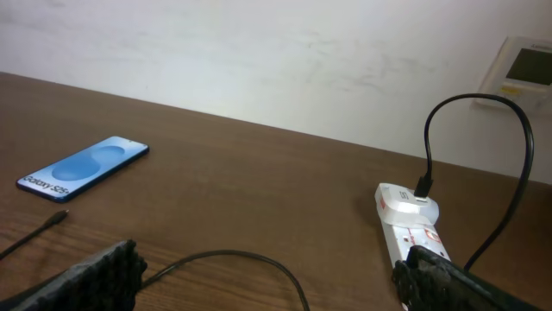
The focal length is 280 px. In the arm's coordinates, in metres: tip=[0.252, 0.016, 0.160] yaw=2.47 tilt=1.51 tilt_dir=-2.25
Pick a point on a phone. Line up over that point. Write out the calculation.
Phone: pixel (56, 182)
Going straight down, the gripper lands: below the picture
Error right in the picture ≈ -0.255 m
Error up in the picture ≈ 0.221 m
Picture right, in the arm's axes = (cos(yaw), sin(yaw)) = (cos(2.47), sin(2.47)) = (-0.783, 0.622)
Picture up, in the arm's axes = (-sin(yaw), cos(yaw)) = (-0.622, -0.783)
Move = error right × picture right + error up × picture up = -0.255 × (-0.783, 0.622) + 0.221 × (-0.622, -0.783) = (0.062, -0.332) m
Goal = tip + move = (0.252, 0.016) + (0.062, -0.332) = (0.314, -0.316) m
Length of the move = √(0.062² + (-0.332)²) = 0.338 m
Lined up already (within 0.02 m)? 0.338 ≥ 0.02, so no
